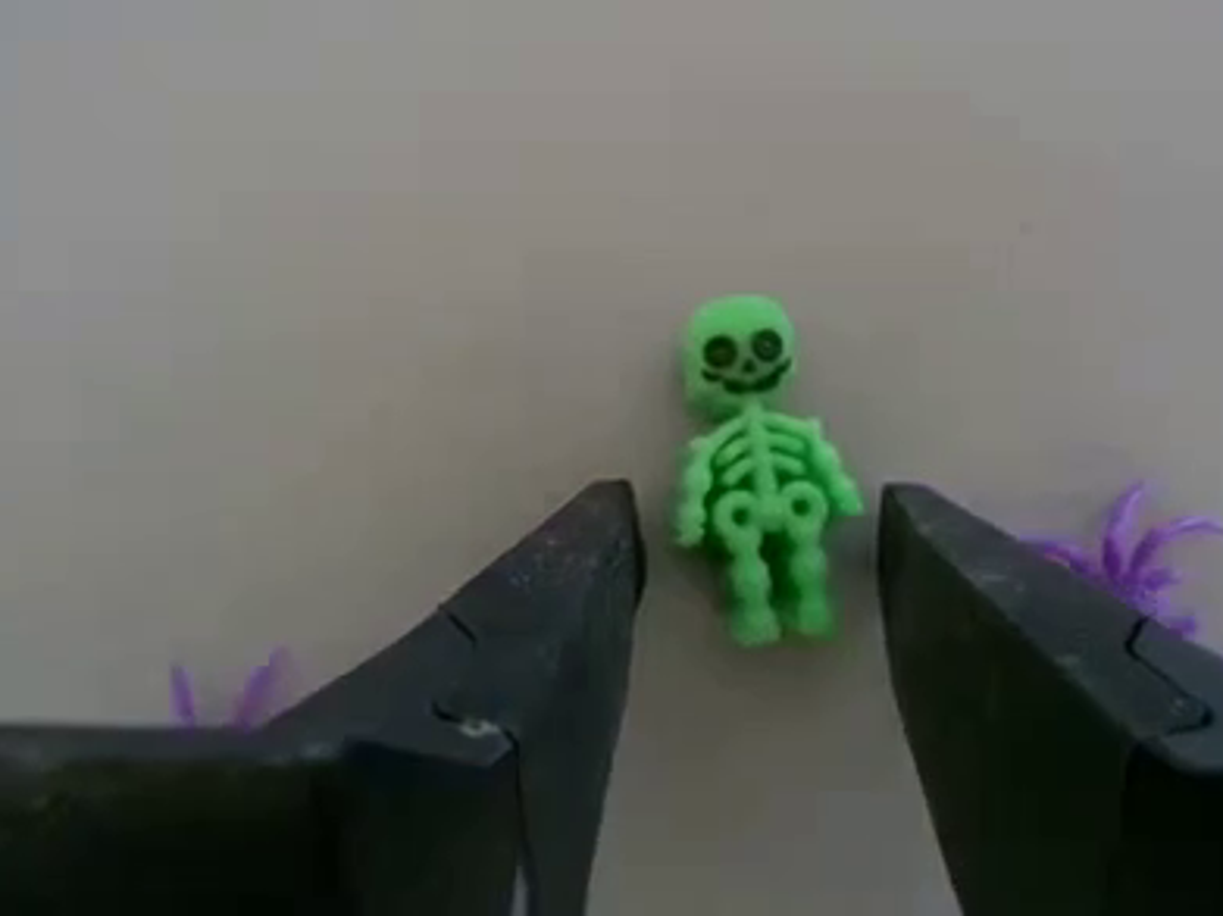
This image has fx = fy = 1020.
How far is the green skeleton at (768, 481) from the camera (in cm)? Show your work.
True size ≈ 3.5 cm
Edge pixels: (757, 646), (780, 306)
Size in pixels = √((780 - 757)² + (646 - 306)²) = 341 px
Depth = focal length × true size / size in pixels = 1020 × 3.5 / 341 = 10.5 cm
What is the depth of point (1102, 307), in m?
0.110
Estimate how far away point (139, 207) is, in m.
0.107
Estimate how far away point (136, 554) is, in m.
0.102
